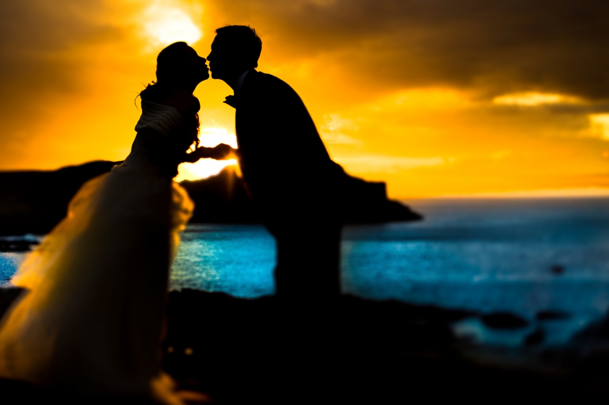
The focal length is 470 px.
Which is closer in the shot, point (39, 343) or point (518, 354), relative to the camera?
point (39, 343)

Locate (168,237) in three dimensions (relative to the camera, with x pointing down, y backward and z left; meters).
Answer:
(0.25, -3.40, 0.99)

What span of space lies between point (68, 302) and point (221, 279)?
45590 millimetres

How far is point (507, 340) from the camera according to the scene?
57.0ft

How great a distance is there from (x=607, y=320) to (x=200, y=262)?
4024cm

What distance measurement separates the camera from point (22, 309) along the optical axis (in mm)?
3473

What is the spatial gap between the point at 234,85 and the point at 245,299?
5.14m

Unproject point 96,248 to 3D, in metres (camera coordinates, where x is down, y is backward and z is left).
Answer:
(0.32, -3.27, 1.45)

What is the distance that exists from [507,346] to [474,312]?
2978 mm

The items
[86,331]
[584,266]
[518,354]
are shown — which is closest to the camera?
[86,331]

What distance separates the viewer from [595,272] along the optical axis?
5397 centimetres

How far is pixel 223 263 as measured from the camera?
54.4m

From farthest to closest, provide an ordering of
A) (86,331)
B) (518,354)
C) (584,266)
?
(584,266) > (518,354) > (86,331)

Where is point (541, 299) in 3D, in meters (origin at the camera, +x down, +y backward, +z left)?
(8.53, -41.28, -20.75)

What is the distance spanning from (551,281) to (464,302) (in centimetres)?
1512

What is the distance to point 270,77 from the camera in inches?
152

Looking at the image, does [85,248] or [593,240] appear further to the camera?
[593,240]

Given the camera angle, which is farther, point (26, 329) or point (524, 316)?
point (524, 316)

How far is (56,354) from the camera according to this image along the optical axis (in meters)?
3.07

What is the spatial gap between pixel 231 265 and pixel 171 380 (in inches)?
2136

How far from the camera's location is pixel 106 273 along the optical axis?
3.18m

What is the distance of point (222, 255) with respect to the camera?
57.4 m

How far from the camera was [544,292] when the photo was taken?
45798 millimetres
